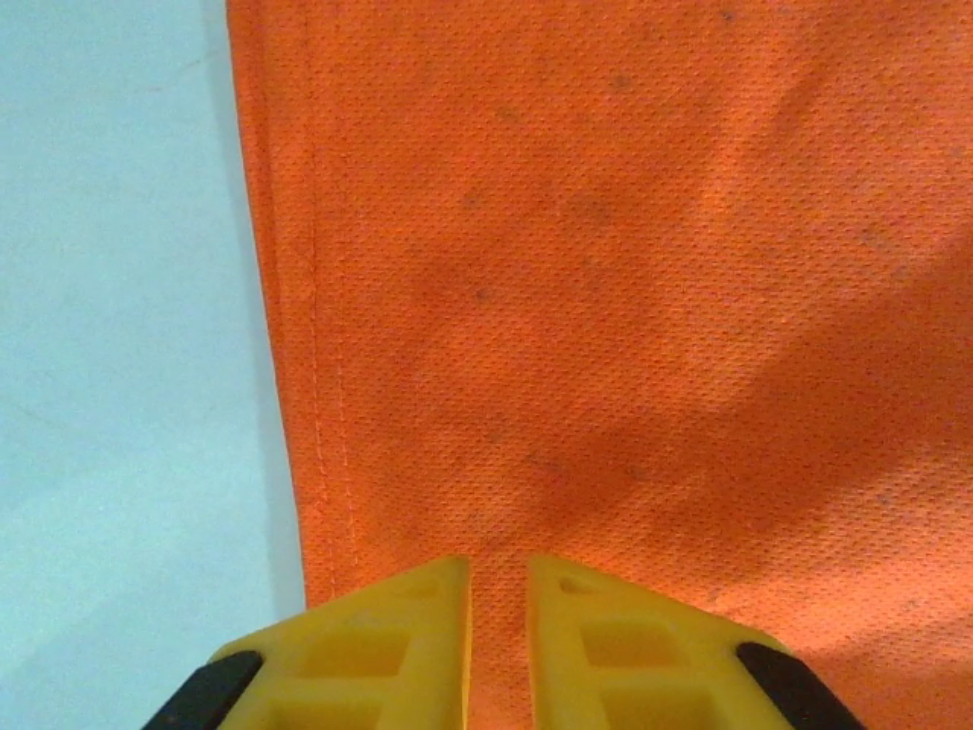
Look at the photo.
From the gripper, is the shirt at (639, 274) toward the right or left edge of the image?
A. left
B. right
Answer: B.
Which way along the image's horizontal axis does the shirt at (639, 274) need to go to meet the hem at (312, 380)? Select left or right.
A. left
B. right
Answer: A.
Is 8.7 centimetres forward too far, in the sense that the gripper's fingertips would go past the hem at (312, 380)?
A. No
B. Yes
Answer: B.
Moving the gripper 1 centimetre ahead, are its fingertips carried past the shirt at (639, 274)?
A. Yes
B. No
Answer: B.
